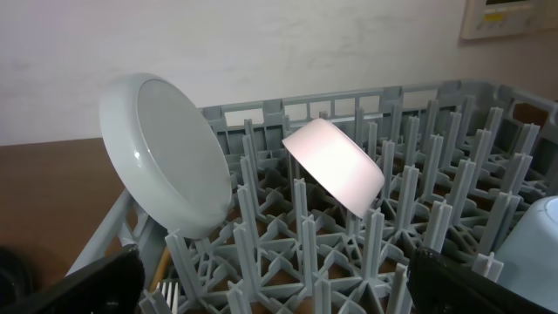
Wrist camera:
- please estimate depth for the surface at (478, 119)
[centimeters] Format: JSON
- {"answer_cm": 45.4}
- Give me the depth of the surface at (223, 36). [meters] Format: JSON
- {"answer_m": 0.537}
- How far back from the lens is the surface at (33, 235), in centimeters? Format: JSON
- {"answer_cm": 37.4}
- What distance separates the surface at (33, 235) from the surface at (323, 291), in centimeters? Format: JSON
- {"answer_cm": 40.4}
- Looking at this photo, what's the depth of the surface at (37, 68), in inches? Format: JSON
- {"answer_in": 22.6}
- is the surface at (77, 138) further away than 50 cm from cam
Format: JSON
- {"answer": true}
